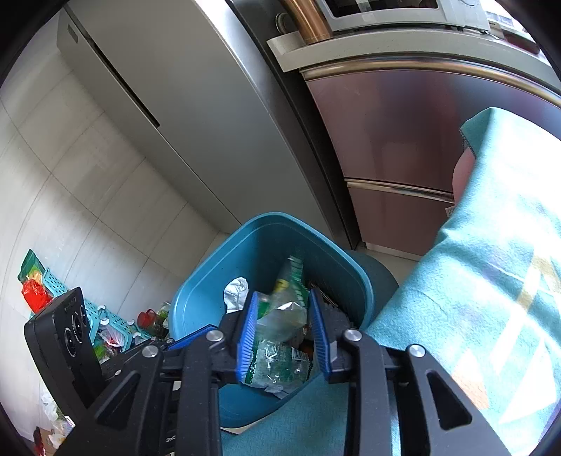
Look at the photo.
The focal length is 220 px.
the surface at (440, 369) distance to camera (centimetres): 5.3
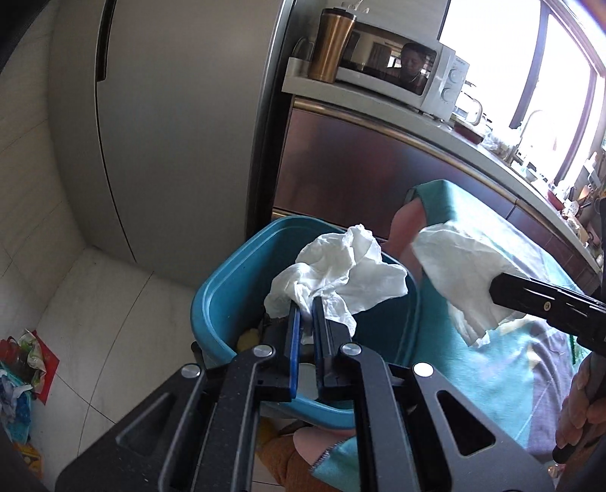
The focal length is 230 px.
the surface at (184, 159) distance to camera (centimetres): 47.4
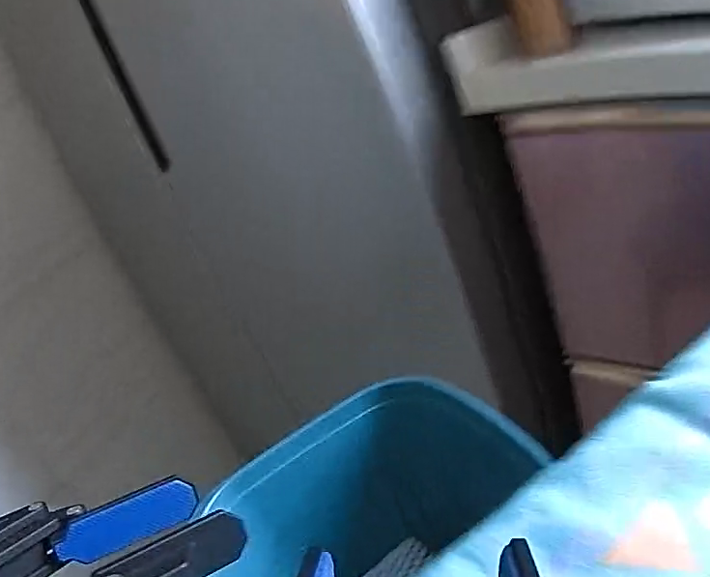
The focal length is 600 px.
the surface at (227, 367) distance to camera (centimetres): 123.0
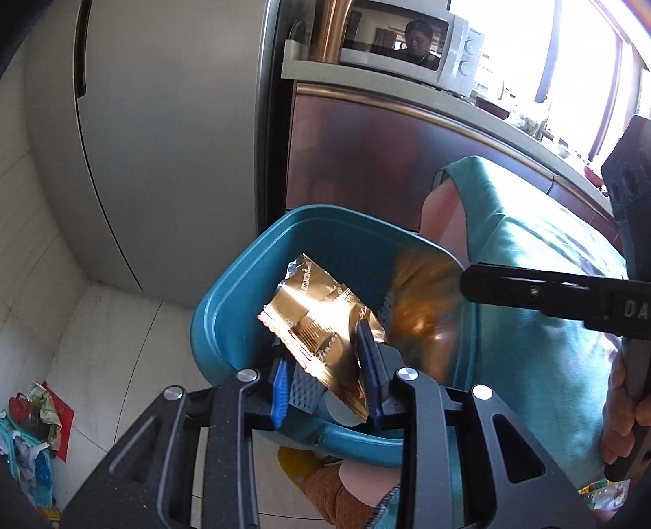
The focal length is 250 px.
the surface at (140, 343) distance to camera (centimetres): 68.9
